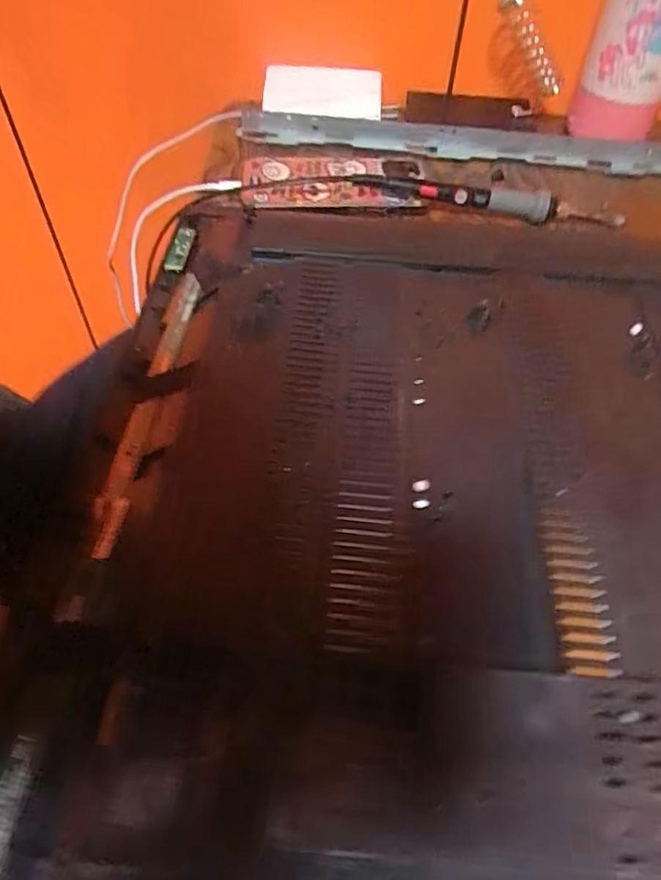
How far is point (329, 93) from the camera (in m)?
0.503
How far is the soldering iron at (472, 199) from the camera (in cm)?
43.7
